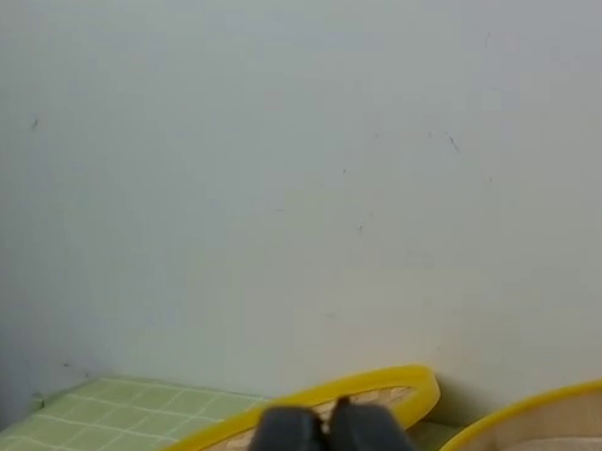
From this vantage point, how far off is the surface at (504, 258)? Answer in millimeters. 793 millimeters
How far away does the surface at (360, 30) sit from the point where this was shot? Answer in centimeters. 80.1 centimeters
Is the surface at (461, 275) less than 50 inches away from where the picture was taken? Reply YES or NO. YES
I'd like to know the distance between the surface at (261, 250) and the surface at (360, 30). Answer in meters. 0.232 meters
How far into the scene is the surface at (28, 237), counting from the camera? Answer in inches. 45.8 inches
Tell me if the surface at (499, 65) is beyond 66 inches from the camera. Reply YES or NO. NO
